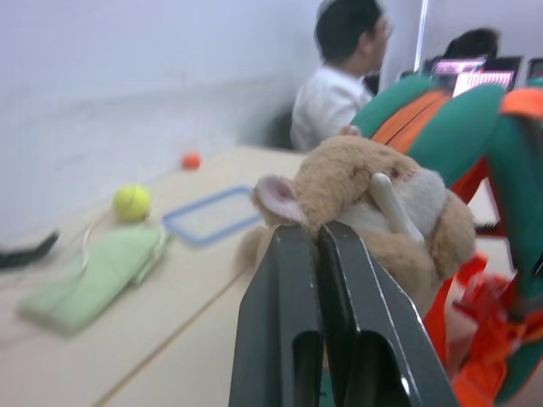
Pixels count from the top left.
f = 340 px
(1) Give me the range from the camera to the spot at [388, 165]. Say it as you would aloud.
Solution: one hundred twenty-seven millimetres
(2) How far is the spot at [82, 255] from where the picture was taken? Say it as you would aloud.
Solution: four hundred seventy-six millimetres
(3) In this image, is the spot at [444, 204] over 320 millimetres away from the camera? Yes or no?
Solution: no
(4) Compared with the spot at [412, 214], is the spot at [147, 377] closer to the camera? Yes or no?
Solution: no
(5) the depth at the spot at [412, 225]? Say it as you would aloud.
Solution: one hundred twenty-two millimetres
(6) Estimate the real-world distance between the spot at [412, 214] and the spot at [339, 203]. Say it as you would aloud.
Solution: thirty-two millimetres
